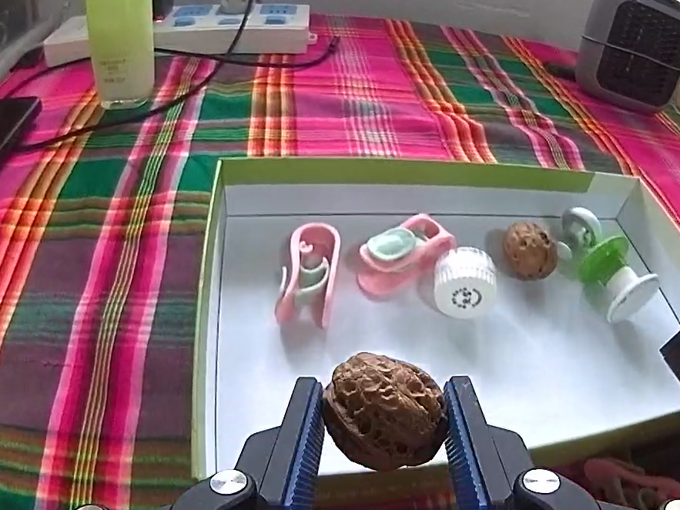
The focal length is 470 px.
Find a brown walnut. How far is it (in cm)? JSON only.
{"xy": [383, 422], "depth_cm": 10.2}
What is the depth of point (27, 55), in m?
0.349
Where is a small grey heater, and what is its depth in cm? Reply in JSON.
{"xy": [637, 43], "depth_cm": 37.2}
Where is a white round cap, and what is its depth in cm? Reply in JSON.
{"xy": [463, 283], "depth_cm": 19.2}
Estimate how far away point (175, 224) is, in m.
0.220
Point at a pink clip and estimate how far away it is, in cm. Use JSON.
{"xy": [632, 478], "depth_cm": 14.9}
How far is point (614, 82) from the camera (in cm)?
40.3
